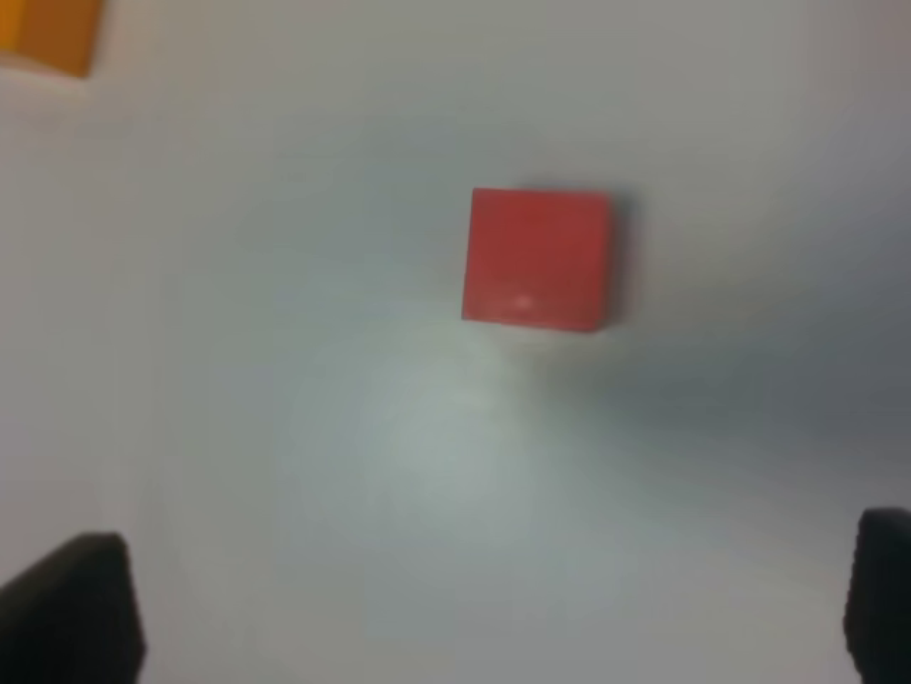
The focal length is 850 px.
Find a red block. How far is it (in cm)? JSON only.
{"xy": [538, 245], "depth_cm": 24.7}
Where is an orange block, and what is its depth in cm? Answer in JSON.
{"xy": [51, 34], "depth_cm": 30.5}
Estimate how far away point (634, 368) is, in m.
0.280
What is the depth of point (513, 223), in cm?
25.1
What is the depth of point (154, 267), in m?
0.319
